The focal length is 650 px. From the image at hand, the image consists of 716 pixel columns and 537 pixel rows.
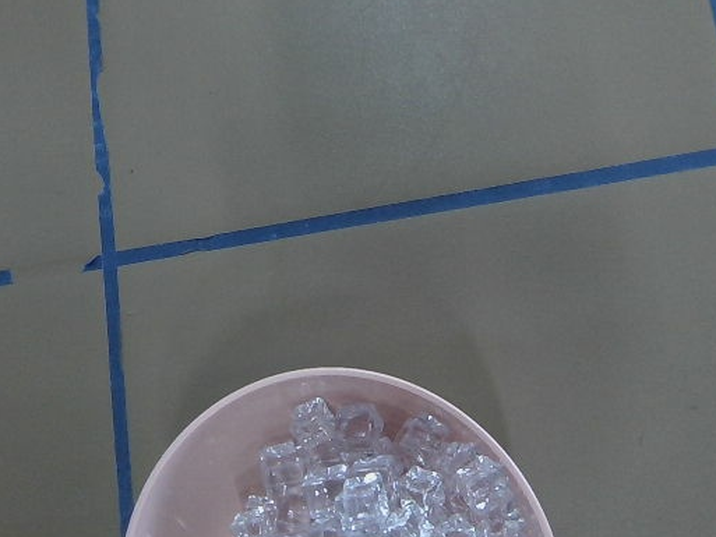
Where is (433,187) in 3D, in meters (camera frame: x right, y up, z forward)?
(0.047, 0.051, 0.403)

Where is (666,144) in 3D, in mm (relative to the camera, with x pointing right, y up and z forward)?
(184, 74, 384)

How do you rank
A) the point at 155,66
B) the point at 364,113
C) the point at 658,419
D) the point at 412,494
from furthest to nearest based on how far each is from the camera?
the point at 155,66 > the point at 364,113 > the point at 658,419 > the point at 412,494

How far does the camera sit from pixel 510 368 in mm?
385

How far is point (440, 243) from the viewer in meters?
0.40

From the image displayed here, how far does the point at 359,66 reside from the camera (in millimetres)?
419

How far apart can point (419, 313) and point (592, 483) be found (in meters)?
0.14

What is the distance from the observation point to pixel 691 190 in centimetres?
37.9

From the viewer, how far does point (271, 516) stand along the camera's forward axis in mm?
360

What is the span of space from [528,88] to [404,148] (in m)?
0.09

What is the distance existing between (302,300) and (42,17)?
284 millimetres

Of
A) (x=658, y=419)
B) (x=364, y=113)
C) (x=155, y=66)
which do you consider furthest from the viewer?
(x=155, y=66)

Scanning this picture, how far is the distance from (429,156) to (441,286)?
0.270 feet

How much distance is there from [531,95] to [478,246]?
3.95 inches

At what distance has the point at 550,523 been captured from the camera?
37.2cm

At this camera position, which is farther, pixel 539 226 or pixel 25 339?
pixel 25 339

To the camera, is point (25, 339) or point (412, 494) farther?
point (25, 339)

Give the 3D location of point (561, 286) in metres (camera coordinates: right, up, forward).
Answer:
(0.121, -0.011, 0.385)

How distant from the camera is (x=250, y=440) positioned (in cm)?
36.2

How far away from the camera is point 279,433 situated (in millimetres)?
366

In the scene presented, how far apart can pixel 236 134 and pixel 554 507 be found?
0.30 metres

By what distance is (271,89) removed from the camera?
427 mm

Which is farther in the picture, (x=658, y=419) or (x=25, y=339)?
(x=25, y=339)
